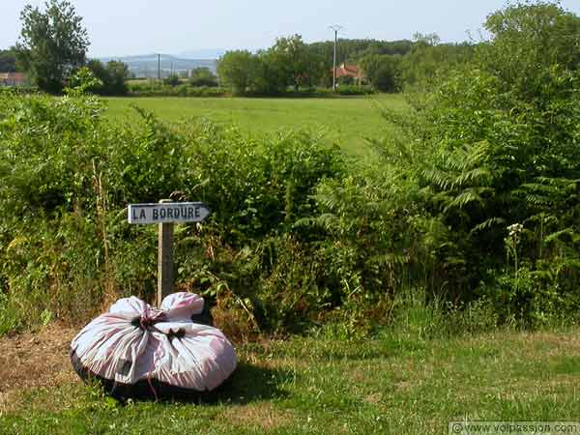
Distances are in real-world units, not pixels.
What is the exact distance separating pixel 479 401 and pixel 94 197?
4580 millimetres

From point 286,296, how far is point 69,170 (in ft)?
9.01

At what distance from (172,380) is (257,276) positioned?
2.55 m

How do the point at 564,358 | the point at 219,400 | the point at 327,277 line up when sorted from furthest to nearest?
the point at 327,277, the point at 564,358, the point at 219,400

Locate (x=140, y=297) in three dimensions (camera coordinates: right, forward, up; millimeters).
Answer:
(-1391, 7785, -743)

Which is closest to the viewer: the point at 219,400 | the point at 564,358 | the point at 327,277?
the point at 219,400

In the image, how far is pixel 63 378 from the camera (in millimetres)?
6066

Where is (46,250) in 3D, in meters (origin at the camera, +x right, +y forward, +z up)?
(-2.38, 8.20, -0.33)

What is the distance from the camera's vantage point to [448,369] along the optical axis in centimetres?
639

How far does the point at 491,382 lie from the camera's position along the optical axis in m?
6.07

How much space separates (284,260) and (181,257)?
99 cm

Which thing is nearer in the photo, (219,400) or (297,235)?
(219,400)

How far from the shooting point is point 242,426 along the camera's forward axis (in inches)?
204

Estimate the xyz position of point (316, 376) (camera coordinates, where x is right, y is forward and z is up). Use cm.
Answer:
(20, 617, -117)

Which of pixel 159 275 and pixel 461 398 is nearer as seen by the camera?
pixel 461 398

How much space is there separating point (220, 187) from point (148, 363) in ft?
10.6

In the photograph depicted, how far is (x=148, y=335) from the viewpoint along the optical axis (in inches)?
229

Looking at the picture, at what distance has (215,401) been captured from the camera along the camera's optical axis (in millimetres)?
5652

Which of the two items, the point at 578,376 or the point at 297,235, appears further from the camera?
the point at 297,235

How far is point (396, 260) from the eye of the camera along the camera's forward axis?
26.0ft

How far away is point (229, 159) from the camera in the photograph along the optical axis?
8.82m

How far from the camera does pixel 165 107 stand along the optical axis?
54312 millimetres

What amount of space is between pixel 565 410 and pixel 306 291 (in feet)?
10.1
